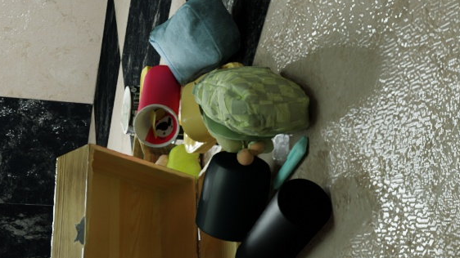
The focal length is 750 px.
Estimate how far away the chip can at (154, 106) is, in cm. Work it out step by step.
Opposite edges: (158, 64), (156, 148)
True size parallel to the image plane ≈ 13.9 cm
Size in the image = √((158 - 156)² + (148 - 64)²) = 84 px
Depth = focal length × true size / size in the image = 750 × 13.9 / 84 = 124.1 cm
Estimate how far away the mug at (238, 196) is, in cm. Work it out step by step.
Opposite edges: (235, 153), (220, 239)
True size parallel to the image plane ≈ 11.5 cm
Size in the image = √((235 - 220)² + (239 - 153)²) = 87 px
Depth = focal length × true size / size in the image = 750 × 11.5 / 87 = 99.1 cm
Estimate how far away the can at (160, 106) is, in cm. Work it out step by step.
Opposite edges: (158, 64), (156, 148)
True size parallel to the image plane ≈ 16.1 cm
Size in the image = √((158 - 156)² + (148 - 64)²) = 84 px
Depth = focal length × true size / size in the image = 750 × 16.1 / 84 = 143.8 cm
